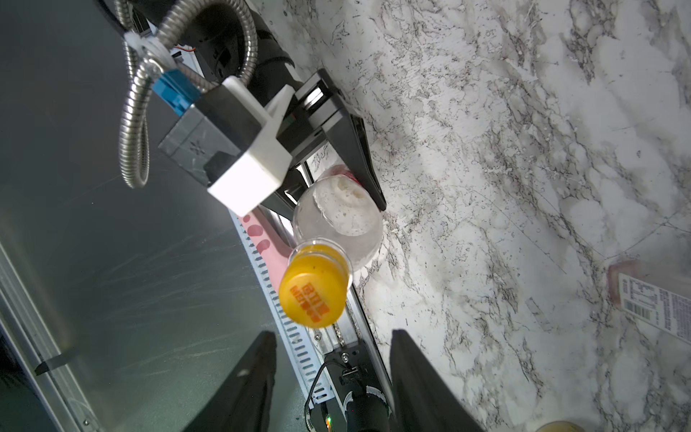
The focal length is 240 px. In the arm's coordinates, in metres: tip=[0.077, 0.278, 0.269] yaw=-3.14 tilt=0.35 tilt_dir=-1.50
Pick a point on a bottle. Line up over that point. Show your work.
Bottle: pixel (337, 218)
Spot straight below the gripper: (342, 226)
Gap right in the image ≈ -0.003 m
Gap up in the image ≈ 0.039 m
Image right, in the arm's axes = (cos(yaw), sin(yaw)) = (cos(-3.14), sin(-3.14)) = (-1.000, -0.002)
Image up, in the arm's axes = (-sin(yaw), cos(yaw)) = (0.002, -1.000)
Move = gap right * image right + gap up * image up = -0.003 * (-1.000, -0.002) + 0.039 * (0.002, -1.000) = (0.003, -0.039) m
Target = tip + move = (0.077, 0.278) + (0.003, -0.039) = (0.080, 0.239) m
Length of the move = sqrt(0.003^2 + (-0.039)^2) = 0.039 m
Lined up already (within 0.02 m)? 0.039 >= 0.02, so no
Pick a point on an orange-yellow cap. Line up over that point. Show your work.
Orange-yellow cap: pixel (313, 290)
Spot straight below the gripper: (342, 226)
Gap right in the image ≈ -0.010 m
Gap up in the image ≈ 0.021 m (measured in the arm's xy plane; from this camera angle, the point appears below the landing spot)
Image right, in the arm's axes = (cos(yaw), sin(yaw)) = (cos(-3.14), sin(-3.14)) = (-1.000, -0.002)
Image up, in the arm's axes = (-sin(yaw), cos(yaw)) = (0.002, -1.000)
Move = gap right * image right + gap up * image up = -0.010 * (-1.000, -0.002) + 0.021 * (0.002, -1.000) = (0.010, -0.021) m
Target = tip + move = (0.077, 0.278) + (0.010, -0.021) = (0.087, 0.257) m
Length of the move = sqrt(0.010^2 + (-0.021)^2) = 0.023 m
Lined up already (within 0.02 m)? 0.023 >= 0.02, so no
